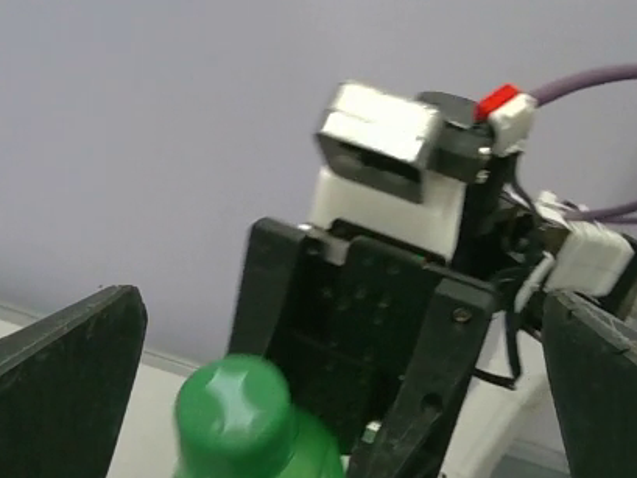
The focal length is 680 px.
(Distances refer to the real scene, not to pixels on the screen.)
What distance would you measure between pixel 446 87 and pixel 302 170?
20.8 cm

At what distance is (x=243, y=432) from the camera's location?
0.17 meters

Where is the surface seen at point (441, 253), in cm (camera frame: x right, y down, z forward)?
(4.9, 0.5, 26.3)

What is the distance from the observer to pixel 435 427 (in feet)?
0.80

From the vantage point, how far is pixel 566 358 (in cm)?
12.9

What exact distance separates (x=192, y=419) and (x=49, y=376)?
6.6cm

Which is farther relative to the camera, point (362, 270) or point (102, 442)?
point (362, 270)

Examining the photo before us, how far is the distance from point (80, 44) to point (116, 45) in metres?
0.05

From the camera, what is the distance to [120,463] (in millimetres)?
797

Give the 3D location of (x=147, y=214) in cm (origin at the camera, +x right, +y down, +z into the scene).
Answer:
(-23.1, -3.4, 93.5)

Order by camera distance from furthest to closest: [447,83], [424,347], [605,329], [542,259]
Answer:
[447,83], [542,259], [424,347], [605,329]

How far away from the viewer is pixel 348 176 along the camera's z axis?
0.26 m

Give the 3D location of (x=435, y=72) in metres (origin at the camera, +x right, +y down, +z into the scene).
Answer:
(0.140, -0.199, 0.793)

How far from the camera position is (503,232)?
1.136 ft

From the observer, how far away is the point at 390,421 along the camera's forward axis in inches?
9.49

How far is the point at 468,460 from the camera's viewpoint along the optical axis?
60.8cm

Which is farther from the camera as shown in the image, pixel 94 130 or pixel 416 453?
pixel 94 130

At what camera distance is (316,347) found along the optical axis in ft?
0.92

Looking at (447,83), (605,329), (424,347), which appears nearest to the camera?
(605,329)

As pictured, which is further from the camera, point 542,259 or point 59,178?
point 59,178

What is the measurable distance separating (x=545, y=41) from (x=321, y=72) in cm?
26.3

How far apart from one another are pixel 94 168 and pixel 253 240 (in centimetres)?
71.7

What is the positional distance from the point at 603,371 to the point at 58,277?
0.99 metres
